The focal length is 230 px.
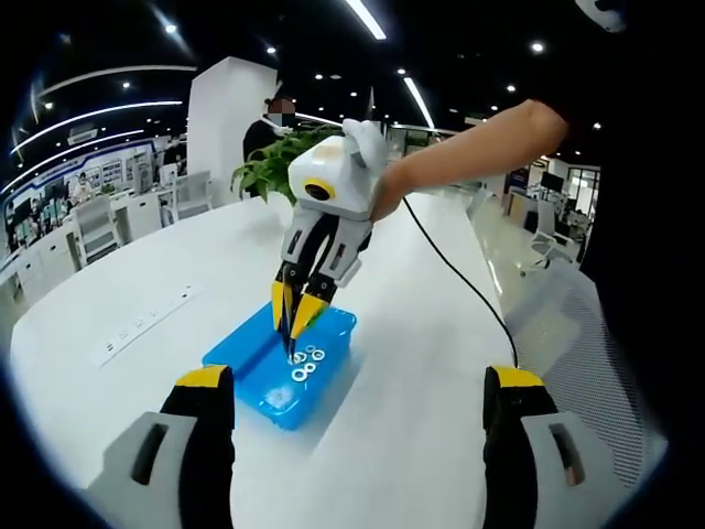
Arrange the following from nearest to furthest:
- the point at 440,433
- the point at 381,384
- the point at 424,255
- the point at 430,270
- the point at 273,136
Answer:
the point at 440,433 → the point at 381,384 → the point at 430,270 → the point at 424,255 → the point at 273,136

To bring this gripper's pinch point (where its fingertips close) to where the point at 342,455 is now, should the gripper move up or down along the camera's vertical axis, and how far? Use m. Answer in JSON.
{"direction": "down", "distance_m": 0.129}

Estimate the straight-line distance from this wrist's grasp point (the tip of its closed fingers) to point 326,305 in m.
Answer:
0.102

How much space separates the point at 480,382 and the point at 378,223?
693mm

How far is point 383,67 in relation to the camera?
2.877 metres

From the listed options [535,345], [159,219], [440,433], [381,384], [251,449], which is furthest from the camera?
[159,219]

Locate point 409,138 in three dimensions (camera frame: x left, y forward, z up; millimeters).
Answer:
(-1415, 5539, 3441)

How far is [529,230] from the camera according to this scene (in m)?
3.967

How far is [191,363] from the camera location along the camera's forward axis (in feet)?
0.795

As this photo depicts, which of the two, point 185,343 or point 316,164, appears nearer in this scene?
point 316,164

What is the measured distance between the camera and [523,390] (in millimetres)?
66

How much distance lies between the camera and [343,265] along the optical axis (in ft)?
0.698

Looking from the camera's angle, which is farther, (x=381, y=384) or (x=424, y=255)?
(x=424, y=255)

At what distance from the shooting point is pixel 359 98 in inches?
167.42

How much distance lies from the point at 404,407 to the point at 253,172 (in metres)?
0.672

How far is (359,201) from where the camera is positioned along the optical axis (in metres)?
0.186

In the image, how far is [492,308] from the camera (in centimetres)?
41.1

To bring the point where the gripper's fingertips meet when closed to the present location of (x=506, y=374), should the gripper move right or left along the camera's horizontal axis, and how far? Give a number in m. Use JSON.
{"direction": "right", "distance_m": 0.067}

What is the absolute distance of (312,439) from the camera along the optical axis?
0.612ft

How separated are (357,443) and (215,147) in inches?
140.63

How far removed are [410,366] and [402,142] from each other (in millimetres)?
6459

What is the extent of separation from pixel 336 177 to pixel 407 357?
25.2 cm

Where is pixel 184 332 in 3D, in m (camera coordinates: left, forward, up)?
(0.280, 0.289, -0.109)

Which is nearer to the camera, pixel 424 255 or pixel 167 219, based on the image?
pixel 424 255

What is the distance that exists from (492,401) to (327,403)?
0.675ft

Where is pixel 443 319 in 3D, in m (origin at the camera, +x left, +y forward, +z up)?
(-0.151, 0.380, -0.094)

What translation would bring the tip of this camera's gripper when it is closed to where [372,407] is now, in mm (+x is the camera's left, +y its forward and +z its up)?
(-14, 114, -103)
